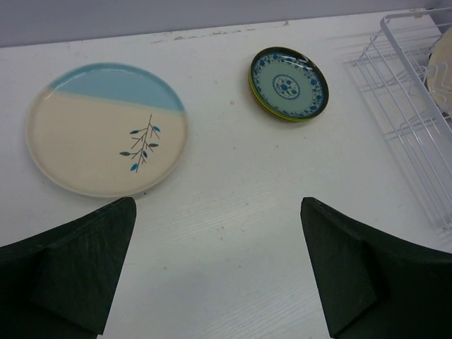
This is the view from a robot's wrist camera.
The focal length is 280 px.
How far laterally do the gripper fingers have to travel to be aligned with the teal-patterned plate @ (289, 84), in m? About 0.115 m right, I think.
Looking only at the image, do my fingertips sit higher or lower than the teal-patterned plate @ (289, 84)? In the image, the fingertips appear lower than the teal-patterned plate @ (289, 84).
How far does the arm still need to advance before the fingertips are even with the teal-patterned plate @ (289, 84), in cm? That'd be 34.8 cm.
